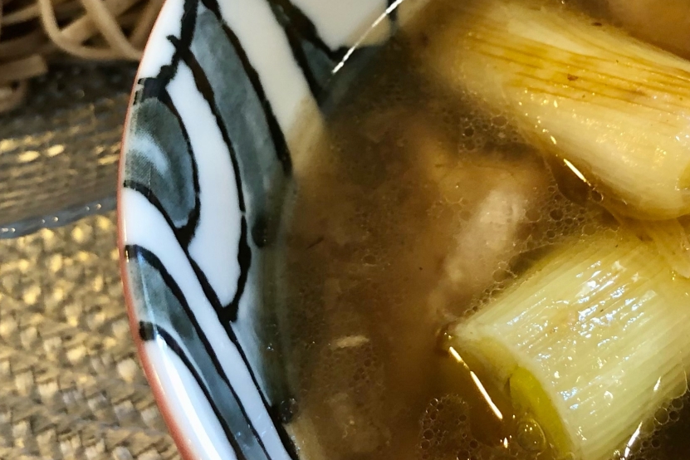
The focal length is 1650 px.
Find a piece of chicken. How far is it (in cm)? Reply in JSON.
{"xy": [472, 221], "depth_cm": 17.3}
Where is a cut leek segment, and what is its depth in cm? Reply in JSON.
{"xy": [607, 101], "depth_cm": 17.6}
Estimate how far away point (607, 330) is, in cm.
16.1
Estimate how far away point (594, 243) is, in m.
0.169
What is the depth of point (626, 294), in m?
0.163
